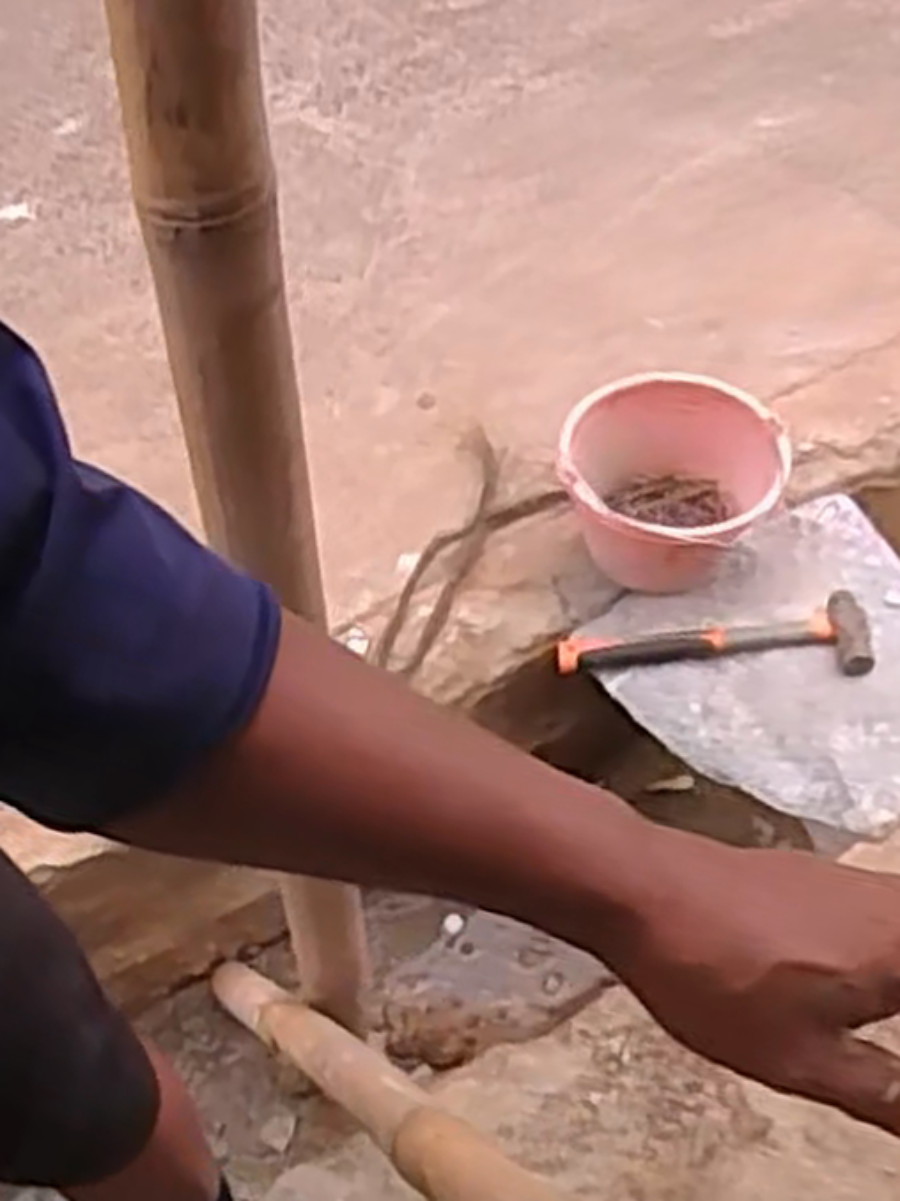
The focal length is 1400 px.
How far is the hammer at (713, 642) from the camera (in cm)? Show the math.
Edges: (560, 642), (872, 640)
True span parallel to the image plane ≈ 35.5 cm
Span in the image = √((872 − 560)² + (642 − 640)²) = 312 px
Depth = focal length × true span ÷ span in the image = 1400 × 35.5 ÷ 312 = 159.3 cm
